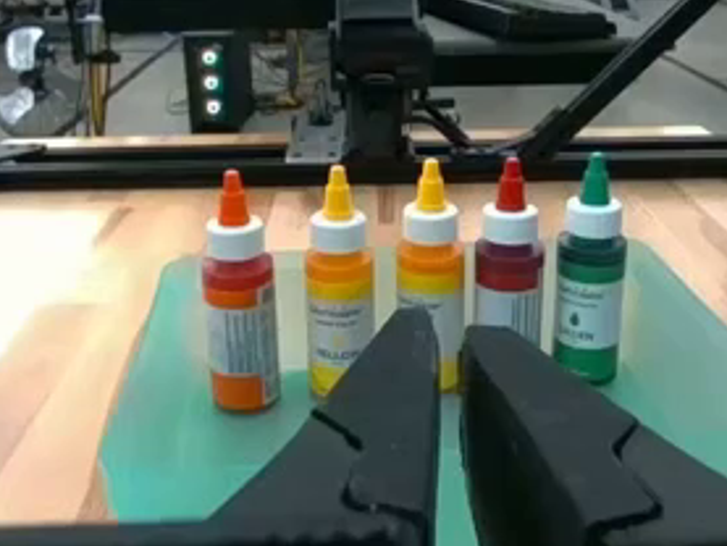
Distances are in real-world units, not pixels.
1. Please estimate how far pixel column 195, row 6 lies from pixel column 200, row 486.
About 85.9 cm, straight-line.
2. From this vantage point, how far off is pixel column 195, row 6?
107.0 cm.
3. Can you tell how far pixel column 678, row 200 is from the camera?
It's roughly 70.8 cm from the lens.
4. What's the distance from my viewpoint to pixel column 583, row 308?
Depth: 45.7 cm.
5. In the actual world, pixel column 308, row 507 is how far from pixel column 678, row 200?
Looks like 70.5 cm.
